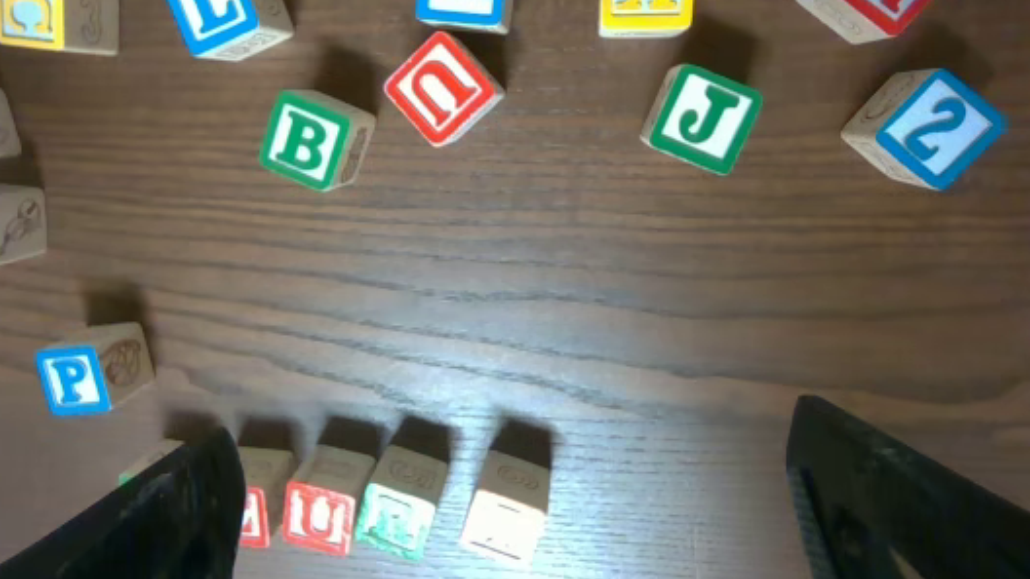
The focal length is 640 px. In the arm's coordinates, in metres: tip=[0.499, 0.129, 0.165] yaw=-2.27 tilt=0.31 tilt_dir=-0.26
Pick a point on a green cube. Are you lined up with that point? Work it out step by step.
Green cube: at (707, 108)
Spot straight below the gripper: (553, 256)
Offset right in the image ≈ 0.053 m
Offset up in the image ≈ 0.059 m
Image right, in the arm's axes = (cos(yaw), sin(yaw)) = (cos(-2.27), sin(-2.27)) = (-0.644, -0.765)
Image up, in the arm's axes = (-sin(yaw), cos(yaw)) = (0.765, -0.644)
Move = offset right · image right + offset up · image up = 0.053 · (-0.644, -0.765) + 0.059 · (0.765, -0.644) = (0.011, -0.079) m
Target = tip + move = (0.499, 0.129) + (0.011, -0.079) = (0.510, 0.050) m
Length of the move = √(0.011² + (-0.079)²) = 0.080 m
Lined up (within 0.02 m)? 0.080 ≥ 0.02, so no
